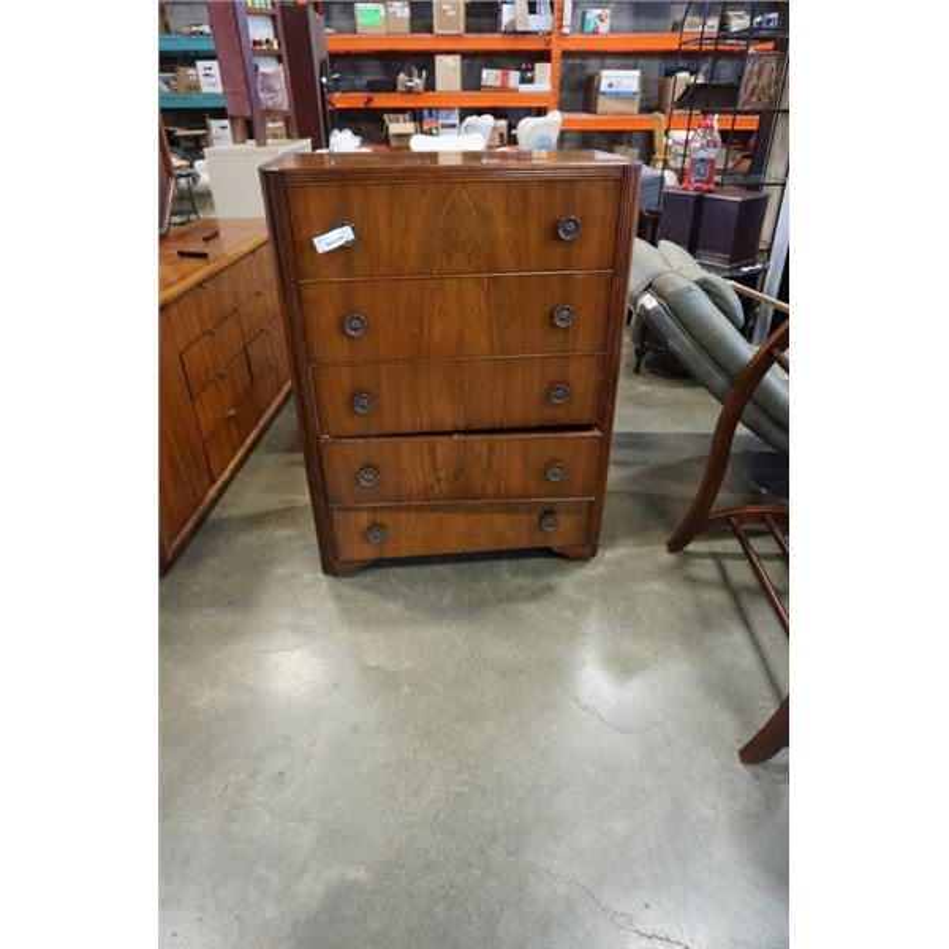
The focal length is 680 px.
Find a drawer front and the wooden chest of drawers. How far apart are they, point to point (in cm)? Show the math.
Drawer front: at (456, 226), depth ≈ 159.8 cm
Wooden chest of drawers: at (454, 345), depth ≈ 174.5 cm
Difference across the image ≈ 25.0 cm
Depth difference = 174.5 - 159.8 = 14.7 cm
Straight-line distance = √(difference across the image² + depth difference²) = √(25.0² + 14.7²) = 29.0 cm
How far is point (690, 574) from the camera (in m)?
2.10
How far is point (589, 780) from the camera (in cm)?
153.4
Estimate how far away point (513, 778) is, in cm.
153.4
